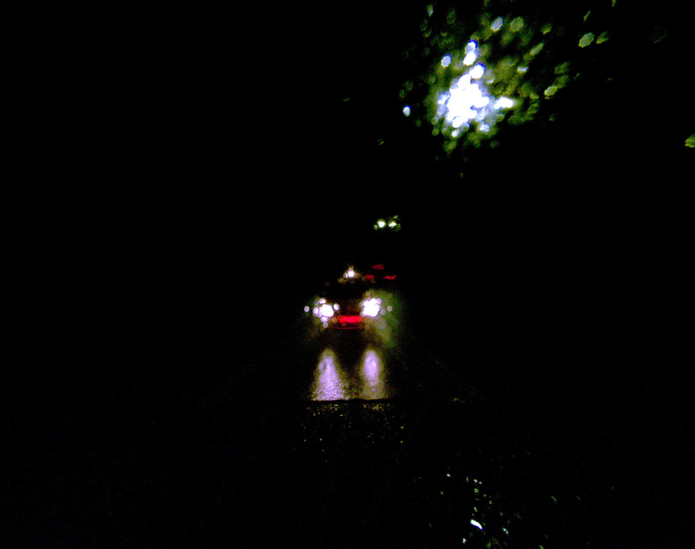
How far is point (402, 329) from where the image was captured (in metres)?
7.45

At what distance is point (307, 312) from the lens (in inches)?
445

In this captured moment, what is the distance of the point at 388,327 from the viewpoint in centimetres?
768

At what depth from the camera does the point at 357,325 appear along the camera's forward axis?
19.9ft

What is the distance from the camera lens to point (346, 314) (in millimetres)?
6180

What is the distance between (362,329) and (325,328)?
946mm

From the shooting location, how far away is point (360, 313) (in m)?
6.20

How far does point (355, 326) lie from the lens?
6.08m

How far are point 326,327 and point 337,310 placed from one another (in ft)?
1.71

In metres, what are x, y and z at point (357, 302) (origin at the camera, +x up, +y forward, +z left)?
(-0.69, 6.77, -0.23)

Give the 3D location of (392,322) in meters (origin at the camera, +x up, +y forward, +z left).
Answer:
(-1.58, 8.59, -1.52)

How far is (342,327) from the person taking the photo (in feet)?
19.9

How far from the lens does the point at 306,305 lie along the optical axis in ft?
47.7

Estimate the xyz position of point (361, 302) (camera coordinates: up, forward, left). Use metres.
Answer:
(-0.67, 6.57, -0.33)
